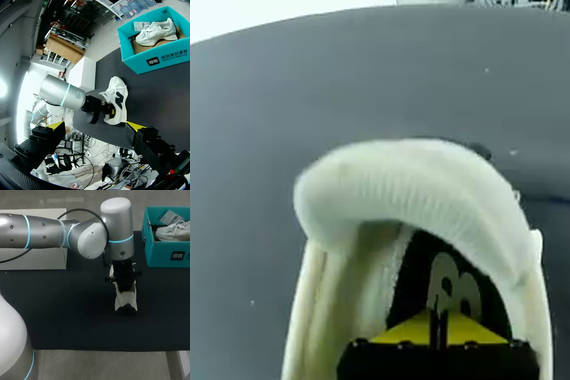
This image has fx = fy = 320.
Distance from the dark insole at [451, 286] to the point at [418, 216], in mm? No need to be exact.
Answer:
41 millimetres
Tell me how far into the scene the point at [236, 13] sits, measured from the camera. (Unit: mm) No need to be exact.
Answer:
1547 millimetres
Quick one: the point at [372, 250] nearer the lens than the point at [404, 63]? (yes/no)
Answer:
Yes
So how far away from us is the dark insole at [451, 286] in this picture, in mm? No need to be exact.
Answer:
112 millimetres
